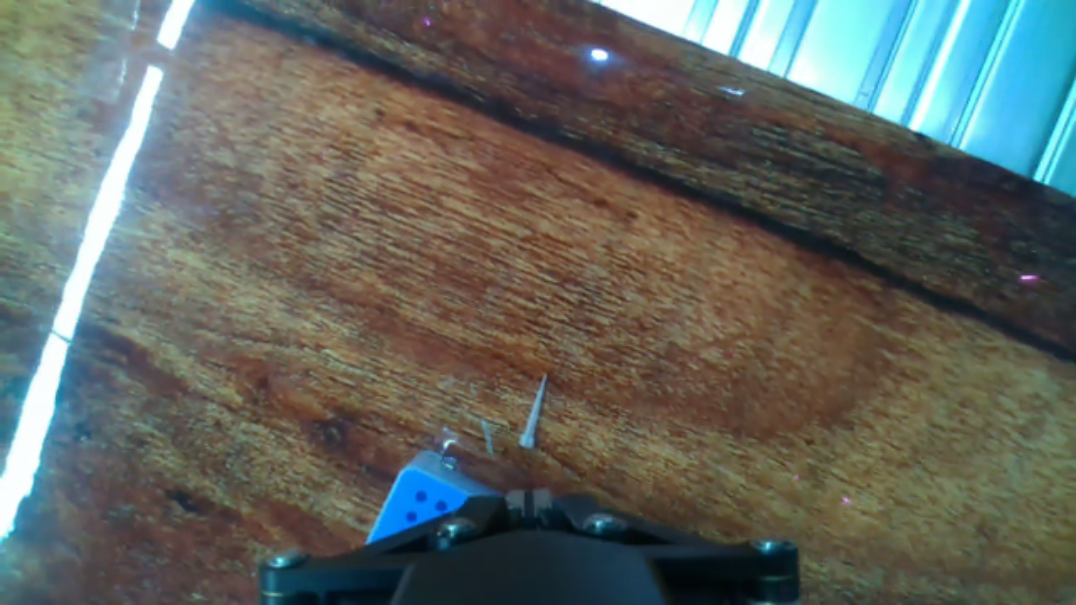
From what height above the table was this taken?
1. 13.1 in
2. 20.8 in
1
